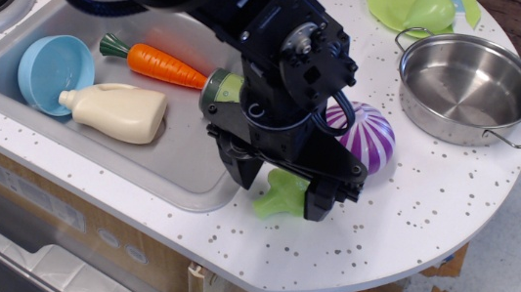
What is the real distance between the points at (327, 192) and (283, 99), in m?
0.083
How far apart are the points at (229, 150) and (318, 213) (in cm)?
6.5
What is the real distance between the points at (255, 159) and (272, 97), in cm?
12.5
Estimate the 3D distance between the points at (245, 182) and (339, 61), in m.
0.150
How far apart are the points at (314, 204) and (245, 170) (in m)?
0.054
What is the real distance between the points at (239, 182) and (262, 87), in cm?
12.6
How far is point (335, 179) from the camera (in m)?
0.325
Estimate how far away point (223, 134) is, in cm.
36.4
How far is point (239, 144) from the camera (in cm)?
36.3
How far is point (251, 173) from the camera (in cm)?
39.8
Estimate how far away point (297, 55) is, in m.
0.244
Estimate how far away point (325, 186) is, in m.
0.336
